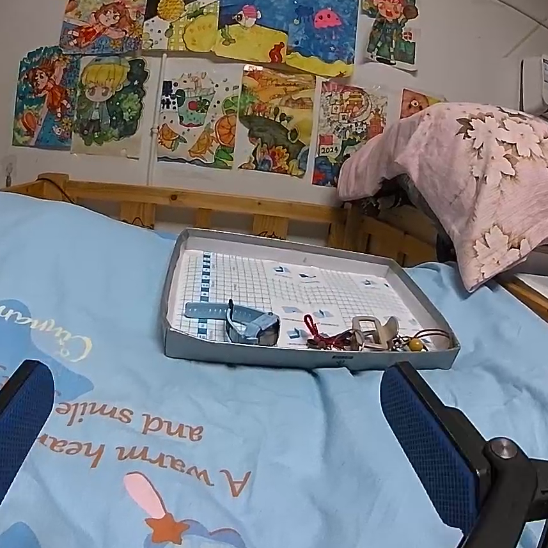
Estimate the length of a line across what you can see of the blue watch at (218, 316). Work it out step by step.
Physical size ≈ 11.3 cm
Endpoints: (184, 306), (279, 335)
Size in pixels = √((279 - 184)² + (335 - 306)²) = 99 px
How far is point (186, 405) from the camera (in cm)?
31.2
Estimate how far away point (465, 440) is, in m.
0.066
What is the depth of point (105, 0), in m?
1.150
